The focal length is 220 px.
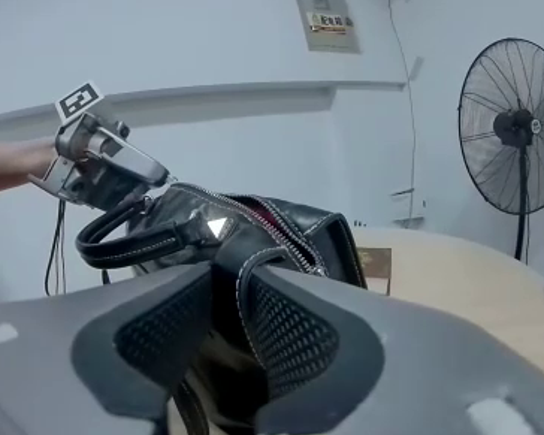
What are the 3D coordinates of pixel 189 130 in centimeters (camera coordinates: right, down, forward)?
(-45.7, -46.9, 111.8)

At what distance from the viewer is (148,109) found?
1.01 meters

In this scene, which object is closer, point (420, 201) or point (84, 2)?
point (84, 2)

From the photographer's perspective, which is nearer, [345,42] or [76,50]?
[76,50]

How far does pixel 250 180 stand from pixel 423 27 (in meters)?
1.66

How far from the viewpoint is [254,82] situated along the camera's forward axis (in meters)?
1.06

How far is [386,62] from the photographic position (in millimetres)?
1308

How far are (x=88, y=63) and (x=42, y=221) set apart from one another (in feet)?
3.09

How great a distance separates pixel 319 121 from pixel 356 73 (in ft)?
1.34

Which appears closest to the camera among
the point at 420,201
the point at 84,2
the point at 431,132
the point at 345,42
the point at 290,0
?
the point at 84,2

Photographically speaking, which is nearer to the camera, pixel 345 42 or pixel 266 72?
pixel 266 72

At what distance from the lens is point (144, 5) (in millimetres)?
736

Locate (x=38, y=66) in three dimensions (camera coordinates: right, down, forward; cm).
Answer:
(-125.1, -72.9, 62.1)

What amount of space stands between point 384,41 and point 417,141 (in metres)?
0.78

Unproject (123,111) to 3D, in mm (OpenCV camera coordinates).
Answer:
(-817, -552, 968)

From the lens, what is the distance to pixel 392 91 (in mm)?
1400

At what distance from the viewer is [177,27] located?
83.7cm

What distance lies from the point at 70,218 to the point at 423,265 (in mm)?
1557

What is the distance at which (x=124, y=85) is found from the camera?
2.730 ft

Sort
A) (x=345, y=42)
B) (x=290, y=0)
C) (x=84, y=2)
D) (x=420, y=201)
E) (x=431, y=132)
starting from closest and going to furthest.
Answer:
(x=84, y=2)
(x=290, y=0)
(x=345, y=42)
(x=431, y=132)
(x=420, y=201)

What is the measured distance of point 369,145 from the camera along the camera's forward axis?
1.43 m

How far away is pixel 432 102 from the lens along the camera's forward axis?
1.31 m

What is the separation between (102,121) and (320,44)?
4.686ft
